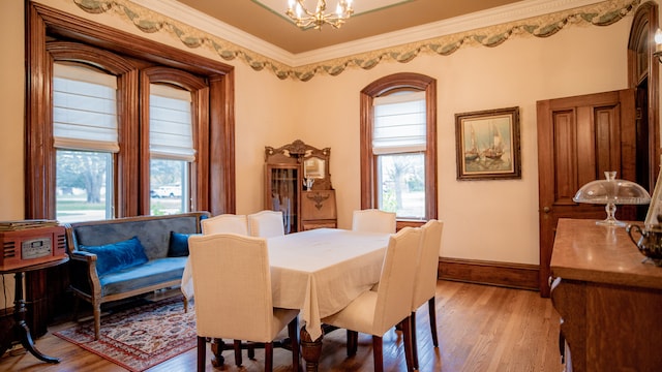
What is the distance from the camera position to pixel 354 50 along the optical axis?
5.32 metres

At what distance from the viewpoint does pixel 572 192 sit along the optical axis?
377cm

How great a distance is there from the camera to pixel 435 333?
271 centimetres

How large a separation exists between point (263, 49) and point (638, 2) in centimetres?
427

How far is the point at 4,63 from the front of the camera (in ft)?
9.67

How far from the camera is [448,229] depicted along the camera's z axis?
15.3 feet

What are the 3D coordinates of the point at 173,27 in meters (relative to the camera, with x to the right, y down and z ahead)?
(-1.76, -1.77, 4.15)

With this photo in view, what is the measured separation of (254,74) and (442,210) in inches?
123

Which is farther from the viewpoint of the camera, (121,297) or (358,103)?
(358,103)

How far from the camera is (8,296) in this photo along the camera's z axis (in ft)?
9.81

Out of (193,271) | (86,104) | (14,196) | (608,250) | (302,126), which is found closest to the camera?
(608,250)

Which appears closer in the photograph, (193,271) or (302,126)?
(193,271)

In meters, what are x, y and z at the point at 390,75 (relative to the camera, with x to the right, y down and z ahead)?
(0.80, -1.49, 5.03)

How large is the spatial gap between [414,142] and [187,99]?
2986 millimetres

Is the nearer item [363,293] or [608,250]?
[608,250]

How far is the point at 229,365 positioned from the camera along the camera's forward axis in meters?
2.52

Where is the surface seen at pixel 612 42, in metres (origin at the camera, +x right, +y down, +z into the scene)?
(2.85, -1.45, 3.75)

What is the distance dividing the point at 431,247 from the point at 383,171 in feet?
9.07

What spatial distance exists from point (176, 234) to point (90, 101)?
5.28ft

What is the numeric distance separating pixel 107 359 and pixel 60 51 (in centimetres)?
281

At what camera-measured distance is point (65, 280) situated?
339 cm

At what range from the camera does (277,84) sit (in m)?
5.60

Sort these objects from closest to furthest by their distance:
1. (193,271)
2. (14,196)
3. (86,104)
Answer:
(193,271) → (14,196) → (86,104)
